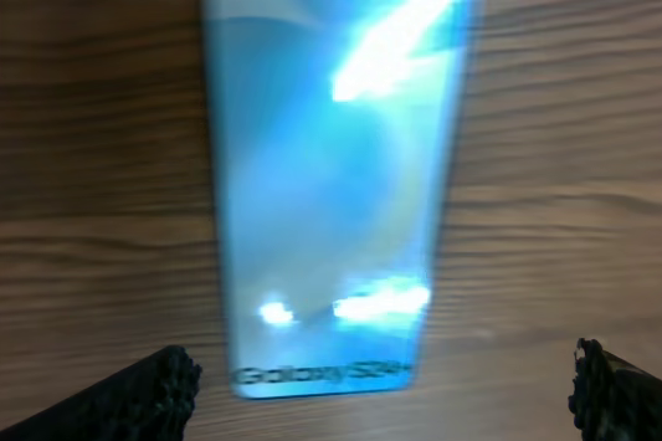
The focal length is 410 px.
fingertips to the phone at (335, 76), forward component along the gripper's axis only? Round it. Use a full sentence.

Depth-wise, along the approach, the phone at (335, 76) lies in front of the fingers by 2 in.

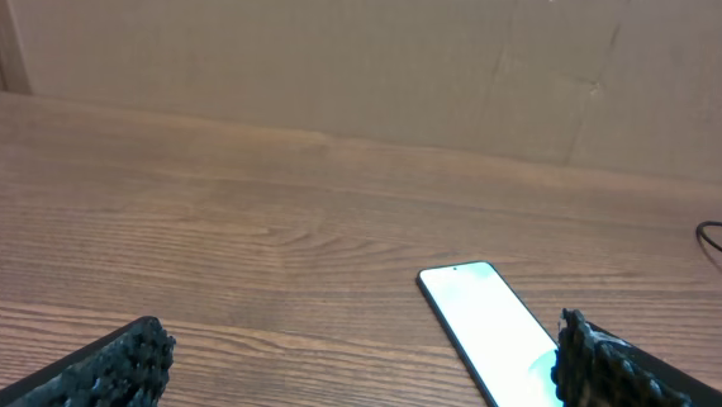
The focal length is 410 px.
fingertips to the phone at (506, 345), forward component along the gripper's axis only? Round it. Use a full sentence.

Depth-wise, along the approach, the phone at (506, 345) lies in front of the fingers by 6 in.

